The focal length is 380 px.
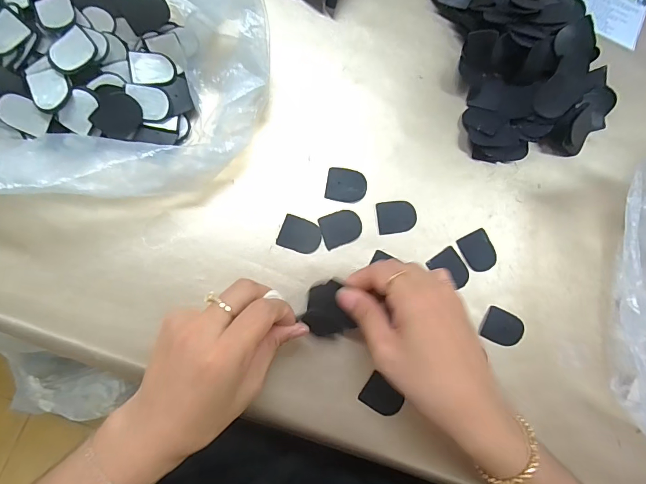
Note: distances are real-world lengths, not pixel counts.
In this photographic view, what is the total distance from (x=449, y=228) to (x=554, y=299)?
11.2cm

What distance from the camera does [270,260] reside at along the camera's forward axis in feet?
1.02

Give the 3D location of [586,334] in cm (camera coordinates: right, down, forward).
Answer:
(23.0, 8.1, 33.0)

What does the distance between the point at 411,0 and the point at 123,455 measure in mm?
420

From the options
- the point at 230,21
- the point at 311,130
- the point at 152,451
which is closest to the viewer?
the point at 152,451

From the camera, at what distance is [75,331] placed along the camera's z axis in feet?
0.96

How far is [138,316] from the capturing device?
11.50 inches

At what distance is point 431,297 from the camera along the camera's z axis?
0.797 feet

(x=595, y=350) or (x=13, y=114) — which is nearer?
(x=13, y=114)

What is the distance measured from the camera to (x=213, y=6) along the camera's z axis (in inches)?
10.43

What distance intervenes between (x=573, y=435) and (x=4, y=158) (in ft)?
1.57

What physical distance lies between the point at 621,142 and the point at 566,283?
0.467ft

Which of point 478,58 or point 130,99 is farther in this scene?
point 478,58

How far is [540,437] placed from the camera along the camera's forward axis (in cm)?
31.2

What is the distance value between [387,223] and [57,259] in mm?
262

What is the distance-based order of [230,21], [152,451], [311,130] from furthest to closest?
[311,130] → [230,21] → [152,451]

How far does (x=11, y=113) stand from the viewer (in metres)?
0.28

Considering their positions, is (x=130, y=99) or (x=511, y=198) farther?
(x=511, y=198)

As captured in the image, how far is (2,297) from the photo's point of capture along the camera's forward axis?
0.947ft

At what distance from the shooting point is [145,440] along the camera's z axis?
0.23m

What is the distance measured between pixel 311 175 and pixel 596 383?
0.30 m

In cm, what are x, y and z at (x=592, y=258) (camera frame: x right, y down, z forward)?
(24.4, 1.5, 34.1)

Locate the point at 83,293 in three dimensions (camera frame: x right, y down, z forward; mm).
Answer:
(-183, 40, 292)
